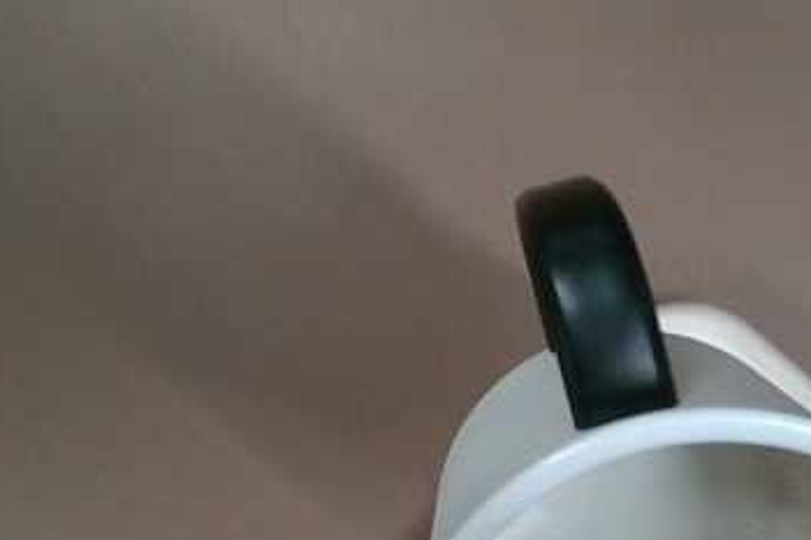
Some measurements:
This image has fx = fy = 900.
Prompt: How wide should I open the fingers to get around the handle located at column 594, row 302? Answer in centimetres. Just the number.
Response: 1.6

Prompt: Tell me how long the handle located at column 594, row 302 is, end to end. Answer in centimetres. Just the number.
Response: 3.6

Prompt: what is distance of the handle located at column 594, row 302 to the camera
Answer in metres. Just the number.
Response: 0.126

